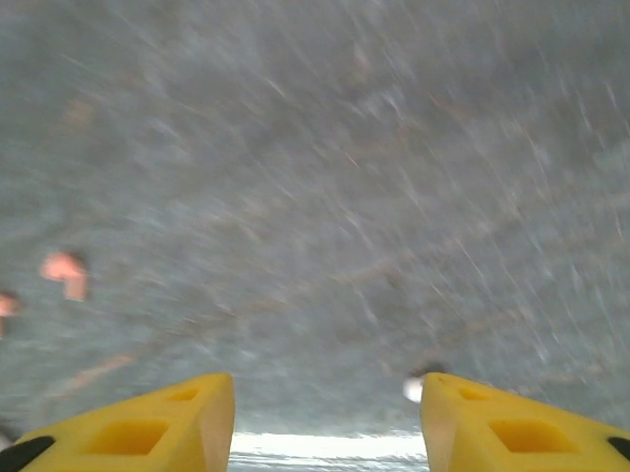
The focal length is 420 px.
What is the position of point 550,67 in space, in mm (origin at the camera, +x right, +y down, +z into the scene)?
(125, -89, 216)

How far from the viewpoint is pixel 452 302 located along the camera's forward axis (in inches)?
8.86

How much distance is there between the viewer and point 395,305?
9.15 inches

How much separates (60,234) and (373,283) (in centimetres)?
21.6

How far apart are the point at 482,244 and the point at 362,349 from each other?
88 millimetres

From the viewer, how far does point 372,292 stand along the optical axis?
23.6 cm

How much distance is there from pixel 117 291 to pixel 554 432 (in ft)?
0.885

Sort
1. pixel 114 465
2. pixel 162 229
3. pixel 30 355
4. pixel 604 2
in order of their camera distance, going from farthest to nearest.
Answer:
1. pixel 30 355
2. pixel 162 229
3. pixel 604 2
4. pixel 114 465

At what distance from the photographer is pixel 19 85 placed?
302mm

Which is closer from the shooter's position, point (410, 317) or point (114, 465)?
point (114, 465)

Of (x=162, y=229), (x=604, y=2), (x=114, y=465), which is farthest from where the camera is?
(x=162, y=229)

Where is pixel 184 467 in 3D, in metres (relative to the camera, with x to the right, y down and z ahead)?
(-0.020, 0.035, 0.064)

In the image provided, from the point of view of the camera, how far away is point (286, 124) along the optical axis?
0.826 feet

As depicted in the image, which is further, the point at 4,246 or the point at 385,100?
the point at 4,246

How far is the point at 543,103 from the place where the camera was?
0.217 metres

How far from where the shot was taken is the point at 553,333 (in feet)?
0.696

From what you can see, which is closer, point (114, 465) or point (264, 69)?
point (114, 465)

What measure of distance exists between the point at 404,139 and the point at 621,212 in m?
0.117

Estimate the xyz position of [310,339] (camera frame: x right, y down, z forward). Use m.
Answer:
(-0.002, 0.060, 0.244)

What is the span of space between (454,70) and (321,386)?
194mm

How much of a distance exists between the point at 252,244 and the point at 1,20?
0.839 ft

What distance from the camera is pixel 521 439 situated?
7.0 cm

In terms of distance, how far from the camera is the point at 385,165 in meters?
0.236
